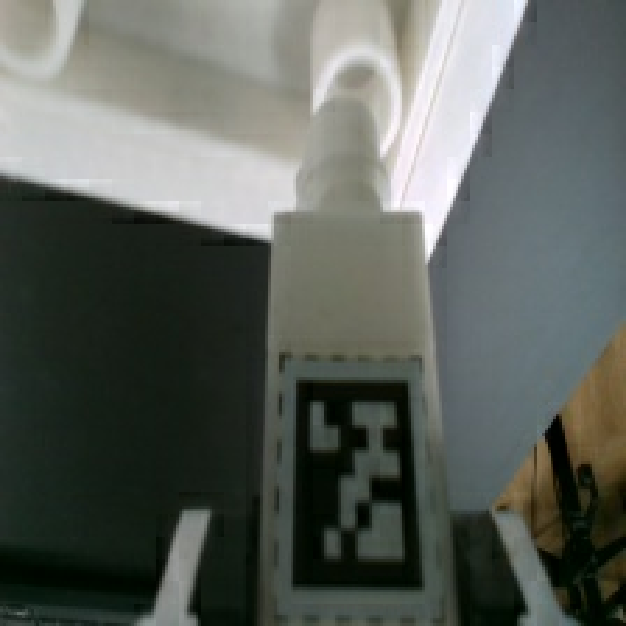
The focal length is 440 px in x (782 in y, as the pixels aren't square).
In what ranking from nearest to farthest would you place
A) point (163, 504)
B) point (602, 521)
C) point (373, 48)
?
point (373, 48), point (163, 504), point (602, 521)

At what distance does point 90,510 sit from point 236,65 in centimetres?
28.7

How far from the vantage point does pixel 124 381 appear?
286 millimetres

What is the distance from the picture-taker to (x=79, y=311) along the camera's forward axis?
25.4 centimetres

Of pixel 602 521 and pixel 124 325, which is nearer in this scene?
pixel 124 325

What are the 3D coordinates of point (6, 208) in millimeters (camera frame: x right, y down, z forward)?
(-153, -28, 218)

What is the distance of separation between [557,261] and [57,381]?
30.3cm

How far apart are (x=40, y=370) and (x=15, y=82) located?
0.15 m

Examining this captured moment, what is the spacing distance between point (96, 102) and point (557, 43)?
0.599 feet

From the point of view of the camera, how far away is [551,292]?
0.25m

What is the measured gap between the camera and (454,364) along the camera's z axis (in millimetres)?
283

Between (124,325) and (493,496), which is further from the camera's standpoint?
(493,496)

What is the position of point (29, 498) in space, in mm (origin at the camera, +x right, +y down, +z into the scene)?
(-232, 86, 356)

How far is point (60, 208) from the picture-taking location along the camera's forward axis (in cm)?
21.9

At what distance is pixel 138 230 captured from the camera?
0.23 m

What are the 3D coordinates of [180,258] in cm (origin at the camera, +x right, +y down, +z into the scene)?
(-7.3, -1.5, 23.6)

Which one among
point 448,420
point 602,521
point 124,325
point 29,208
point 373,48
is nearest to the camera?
point 373,48

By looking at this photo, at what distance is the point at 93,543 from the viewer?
39.7cm

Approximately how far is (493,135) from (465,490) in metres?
0.21

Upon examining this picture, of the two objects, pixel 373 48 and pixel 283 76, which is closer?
pixel 373 48

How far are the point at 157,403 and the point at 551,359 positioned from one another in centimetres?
25.8

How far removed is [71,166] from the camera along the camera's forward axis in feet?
0.56

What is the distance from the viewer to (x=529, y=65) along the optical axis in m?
0.19
